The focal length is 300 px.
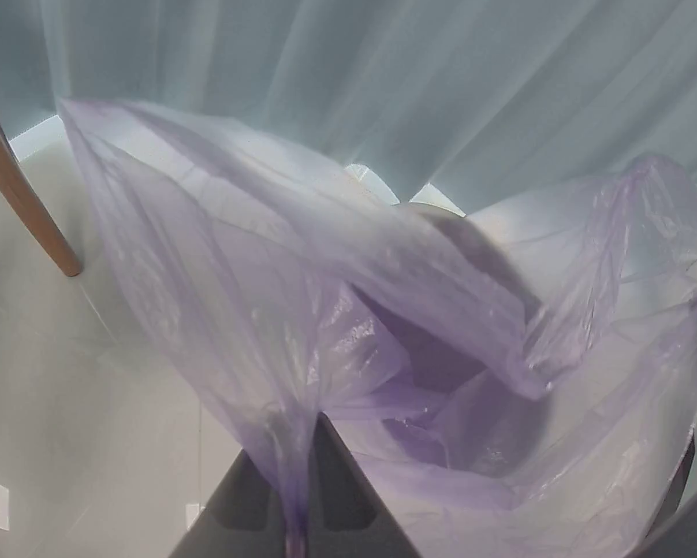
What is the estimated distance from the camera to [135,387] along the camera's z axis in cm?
27.8

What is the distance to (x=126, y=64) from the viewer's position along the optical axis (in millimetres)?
268

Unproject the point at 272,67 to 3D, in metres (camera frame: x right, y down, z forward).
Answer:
(-0.098, -0.307, 0.361)

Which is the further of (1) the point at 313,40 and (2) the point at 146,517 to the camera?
(1) the point at 313,40

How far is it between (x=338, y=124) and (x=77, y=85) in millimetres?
352

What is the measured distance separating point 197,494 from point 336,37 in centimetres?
57.5

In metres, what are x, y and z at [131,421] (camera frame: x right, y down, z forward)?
(-0.234, 0.167, 0.262)

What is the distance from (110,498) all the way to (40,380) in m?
0.157

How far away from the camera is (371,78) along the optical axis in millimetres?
329

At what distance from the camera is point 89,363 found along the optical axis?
25.9 centimetres

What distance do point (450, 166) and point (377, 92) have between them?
0.292m

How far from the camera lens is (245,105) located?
1.253 feet

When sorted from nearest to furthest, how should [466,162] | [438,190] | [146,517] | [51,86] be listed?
[146,517]
[51,86]
[466,162]
[438,190]

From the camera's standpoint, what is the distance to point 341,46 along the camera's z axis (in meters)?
0.315

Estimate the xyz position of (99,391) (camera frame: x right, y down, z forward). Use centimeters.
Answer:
(-27.4, 13.6, 25.4)

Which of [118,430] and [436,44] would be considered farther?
[436,44]

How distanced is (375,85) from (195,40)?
23.3cm

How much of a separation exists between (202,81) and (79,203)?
0.262 meters

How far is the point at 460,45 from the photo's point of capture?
0.370 metres

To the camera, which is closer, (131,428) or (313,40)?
(131,428)

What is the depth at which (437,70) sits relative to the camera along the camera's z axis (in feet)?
1.342

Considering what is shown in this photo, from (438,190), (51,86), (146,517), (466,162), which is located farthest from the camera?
(438,190)

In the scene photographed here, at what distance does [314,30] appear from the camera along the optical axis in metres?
0.321
